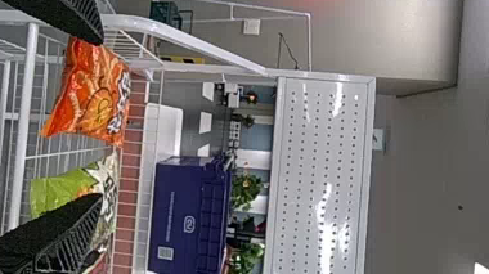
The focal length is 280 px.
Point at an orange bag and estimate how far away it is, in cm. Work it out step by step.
Position in the image: (90, 112)
Opposite edges: (83, 133), (108, 50)
Size in pixels = sqrt((108 - 83)**2 + (133 - 50)**2) = 87 px
Real size ~ 13.4 cm
Distance = focal length * real size / size in pixels = 280 * 13.4 / 87 = 43.1 cm
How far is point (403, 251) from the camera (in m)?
2.47
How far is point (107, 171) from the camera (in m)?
0.52
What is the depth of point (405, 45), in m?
2.08
